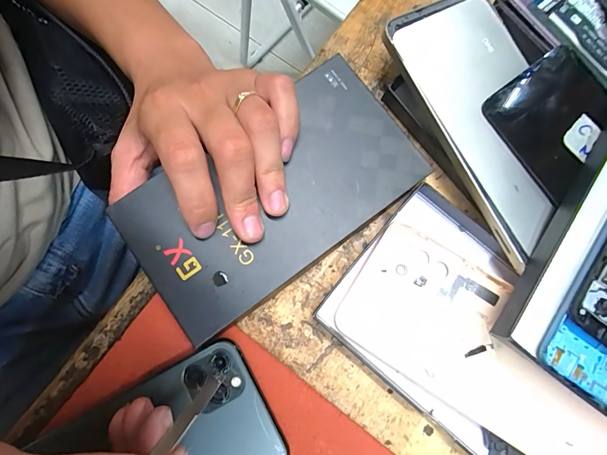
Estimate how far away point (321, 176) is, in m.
0.196
